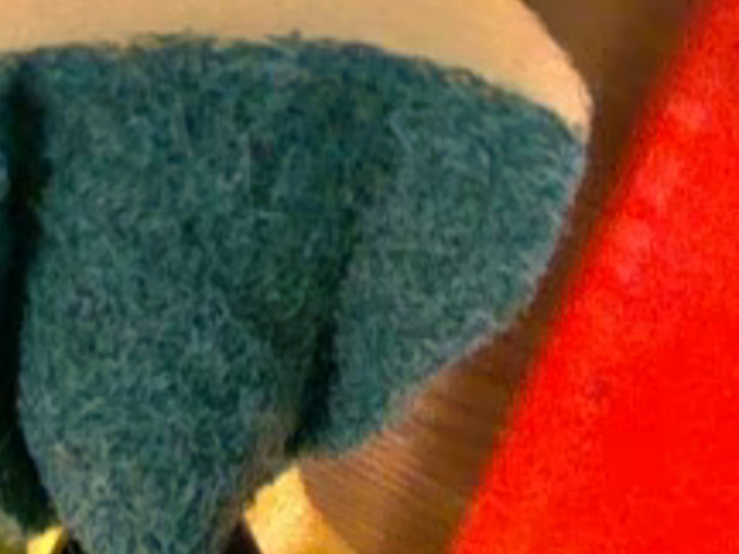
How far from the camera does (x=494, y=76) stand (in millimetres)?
67

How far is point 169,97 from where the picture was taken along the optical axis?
0.063 m

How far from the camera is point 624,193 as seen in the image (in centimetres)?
29.4

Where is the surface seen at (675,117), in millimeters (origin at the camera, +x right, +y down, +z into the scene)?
(76, -41, 297)

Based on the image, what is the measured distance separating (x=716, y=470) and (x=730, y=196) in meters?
0.069

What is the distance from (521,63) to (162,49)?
2.2cm

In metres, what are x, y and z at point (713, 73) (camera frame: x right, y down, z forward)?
(0.086, -0.053, 0.300)

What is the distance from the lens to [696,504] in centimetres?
30.0

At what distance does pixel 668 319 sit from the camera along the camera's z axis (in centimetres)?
29.8

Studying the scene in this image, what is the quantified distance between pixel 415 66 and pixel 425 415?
0.221 meters

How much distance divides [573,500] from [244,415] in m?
0.227

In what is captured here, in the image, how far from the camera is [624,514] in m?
0.295

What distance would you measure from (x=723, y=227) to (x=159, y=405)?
0.822 ft

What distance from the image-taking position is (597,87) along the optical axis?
293mm

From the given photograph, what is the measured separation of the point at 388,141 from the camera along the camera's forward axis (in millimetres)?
68

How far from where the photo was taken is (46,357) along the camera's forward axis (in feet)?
0.238

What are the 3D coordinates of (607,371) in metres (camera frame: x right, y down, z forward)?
(0.057, 0.022, 0.293)
